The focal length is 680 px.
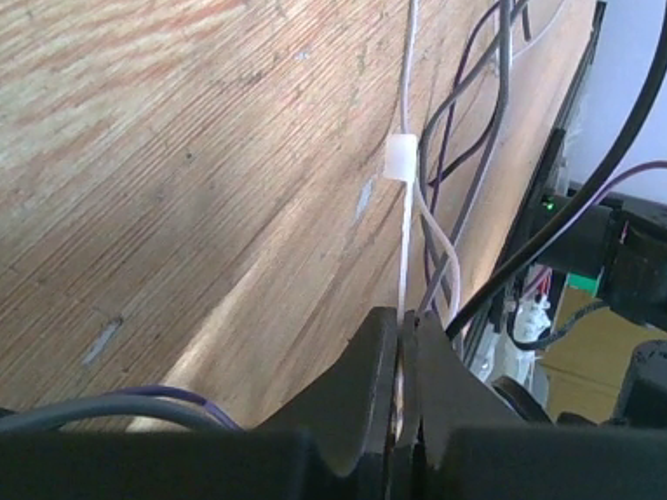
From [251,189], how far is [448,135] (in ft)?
0.494

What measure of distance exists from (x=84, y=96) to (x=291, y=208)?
2.83 inches

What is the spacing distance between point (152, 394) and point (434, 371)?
0.182ft

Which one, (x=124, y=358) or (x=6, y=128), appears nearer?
(x=6, y=128)

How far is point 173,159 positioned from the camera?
0.115m

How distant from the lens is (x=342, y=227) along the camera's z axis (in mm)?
194

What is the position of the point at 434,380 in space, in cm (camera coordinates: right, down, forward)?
(1.5, 1.9, 9.7)

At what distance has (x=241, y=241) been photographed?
0.143 m

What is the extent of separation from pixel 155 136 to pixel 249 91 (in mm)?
27

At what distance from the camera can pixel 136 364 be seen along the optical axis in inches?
4.78

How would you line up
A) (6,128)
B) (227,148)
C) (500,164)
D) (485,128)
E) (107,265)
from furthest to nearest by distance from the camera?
1. (500,164)
2. (485,128)
3. (227,148)
4. (107,265)
5. (6,128)

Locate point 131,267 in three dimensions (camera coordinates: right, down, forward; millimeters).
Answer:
(-32, 3, 113)

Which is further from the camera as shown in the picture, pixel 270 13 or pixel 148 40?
pixel 270 13

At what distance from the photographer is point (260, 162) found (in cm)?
14.2

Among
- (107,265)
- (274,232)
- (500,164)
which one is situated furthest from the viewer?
(500,164)

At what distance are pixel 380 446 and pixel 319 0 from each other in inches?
4.03

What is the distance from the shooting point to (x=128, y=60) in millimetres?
99

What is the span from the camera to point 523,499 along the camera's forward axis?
3.2cm

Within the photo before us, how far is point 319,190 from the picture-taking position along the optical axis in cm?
17.3

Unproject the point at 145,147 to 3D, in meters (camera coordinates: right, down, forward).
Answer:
(-0.029, -0.016, 0.108)

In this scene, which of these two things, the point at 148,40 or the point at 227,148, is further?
the point at 227,148

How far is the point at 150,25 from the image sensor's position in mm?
101

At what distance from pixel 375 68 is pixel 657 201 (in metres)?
0.774
